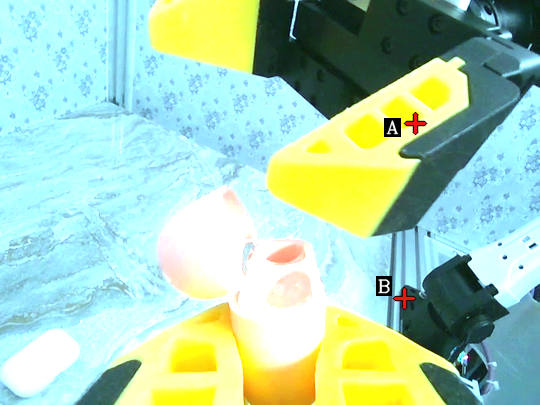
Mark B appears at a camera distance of 54.4 cm.
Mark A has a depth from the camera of 9.0 cm.
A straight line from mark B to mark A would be 51.8 cm long.
